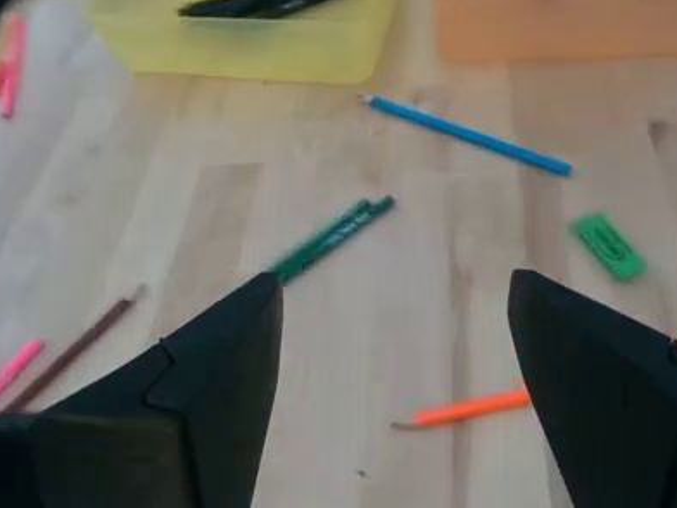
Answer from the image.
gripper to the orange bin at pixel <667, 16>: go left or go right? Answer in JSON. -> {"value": "right"}
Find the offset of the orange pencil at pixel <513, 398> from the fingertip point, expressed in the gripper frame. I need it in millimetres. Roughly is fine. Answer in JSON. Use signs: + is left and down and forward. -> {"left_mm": -77, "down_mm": 143, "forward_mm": 147}
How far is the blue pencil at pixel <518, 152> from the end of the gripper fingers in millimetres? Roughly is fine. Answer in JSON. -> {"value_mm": 309}
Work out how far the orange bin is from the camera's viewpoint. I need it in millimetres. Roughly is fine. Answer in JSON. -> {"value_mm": 407}
